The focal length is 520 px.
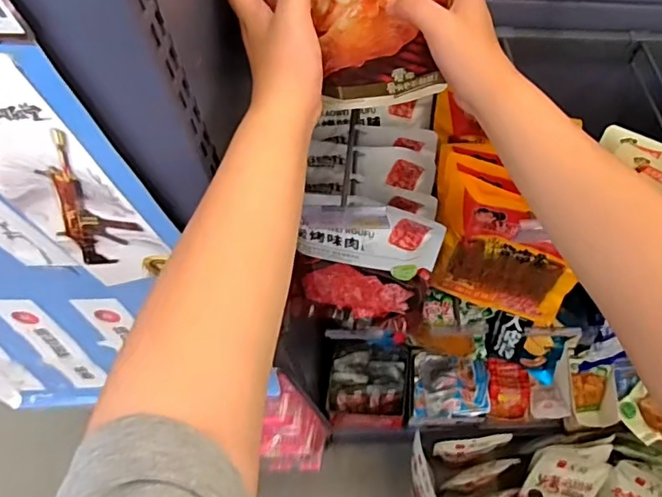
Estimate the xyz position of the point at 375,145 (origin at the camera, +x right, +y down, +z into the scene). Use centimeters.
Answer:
(5.4, -11.9, 59.1)

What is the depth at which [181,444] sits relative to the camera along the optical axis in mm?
260

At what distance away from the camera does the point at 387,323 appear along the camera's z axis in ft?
2.40

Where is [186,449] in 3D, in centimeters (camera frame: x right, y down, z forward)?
(-6.0, 8.7, 25.9)

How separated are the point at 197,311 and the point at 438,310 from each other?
59.0 cm

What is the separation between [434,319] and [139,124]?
23.42 inches

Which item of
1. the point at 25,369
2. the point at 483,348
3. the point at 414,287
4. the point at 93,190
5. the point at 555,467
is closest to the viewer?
the point at 93,190

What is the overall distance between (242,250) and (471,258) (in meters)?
0.40

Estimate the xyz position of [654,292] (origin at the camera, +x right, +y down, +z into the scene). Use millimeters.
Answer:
(187, 26, 279)

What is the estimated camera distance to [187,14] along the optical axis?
35.2 cm

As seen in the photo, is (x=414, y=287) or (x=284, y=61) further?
(x=414, y=287)

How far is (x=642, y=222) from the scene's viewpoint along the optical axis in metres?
0.28

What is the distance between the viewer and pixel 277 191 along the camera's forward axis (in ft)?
1.11

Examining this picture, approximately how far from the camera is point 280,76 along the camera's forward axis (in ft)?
1.15

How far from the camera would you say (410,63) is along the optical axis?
0.45 meters

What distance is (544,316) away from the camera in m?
0.70

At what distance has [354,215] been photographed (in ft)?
1.57

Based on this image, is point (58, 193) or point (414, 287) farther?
point (414, 287)

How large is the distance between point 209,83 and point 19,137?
11.8 cm

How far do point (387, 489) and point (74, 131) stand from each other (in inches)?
44.86

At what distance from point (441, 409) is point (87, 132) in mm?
943

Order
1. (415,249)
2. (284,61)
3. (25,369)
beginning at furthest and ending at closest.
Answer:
(25,369) > (415,249) > (284,61)
